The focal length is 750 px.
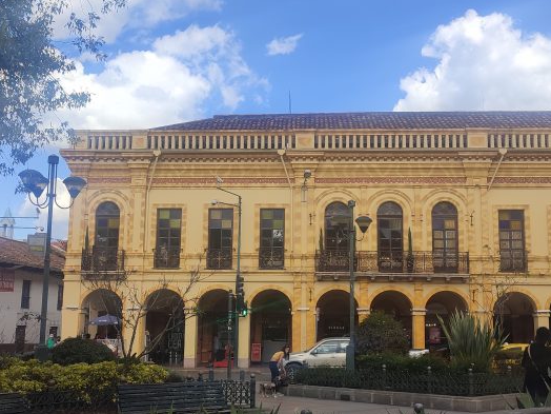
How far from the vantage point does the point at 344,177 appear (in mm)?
31490

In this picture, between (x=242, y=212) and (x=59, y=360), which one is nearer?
(x=59, y=360)

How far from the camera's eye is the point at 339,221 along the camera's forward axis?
31432 millimetres

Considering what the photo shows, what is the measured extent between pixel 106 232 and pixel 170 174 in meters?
3.65

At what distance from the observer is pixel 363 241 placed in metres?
31.3

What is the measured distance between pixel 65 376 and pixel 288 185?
20.6 metres

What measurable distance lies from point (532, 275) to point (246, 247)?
1180cm

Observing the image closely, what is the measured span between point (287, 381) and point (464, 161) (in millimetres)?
14206

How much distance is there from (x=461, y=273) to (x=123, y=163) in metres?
14.8

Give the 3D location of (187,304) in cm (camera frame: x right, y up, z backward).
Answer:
(-374, -417, -3194)

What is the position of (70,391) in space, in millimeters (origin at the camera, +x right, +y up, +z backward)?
(-3164, -2849, -11633)

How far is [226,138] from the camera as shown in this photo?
3203cm

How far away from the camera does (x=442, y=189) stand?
31.2 meters

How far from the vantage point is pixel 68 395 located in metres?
11.6

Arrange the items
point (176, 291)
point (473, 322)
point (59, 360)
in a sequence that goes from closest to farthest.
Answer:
point (59, 360), point (473, 322), point (176, 291)

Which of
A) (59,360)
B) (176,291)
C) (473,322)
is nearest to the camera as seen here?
(59,360)

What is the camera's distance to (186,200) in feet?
104

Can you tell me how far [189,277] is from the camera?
102 feet

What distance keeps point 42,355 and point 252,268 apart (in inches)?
699

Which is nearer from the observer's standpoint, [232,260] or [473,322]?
[473,322]

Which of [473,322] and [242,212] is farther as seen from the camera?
[242,212]

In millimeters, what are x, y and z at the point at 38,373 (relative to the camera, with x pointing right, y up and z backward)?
(-3629, -2544, -11511)

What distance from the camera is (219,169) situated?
104 ft
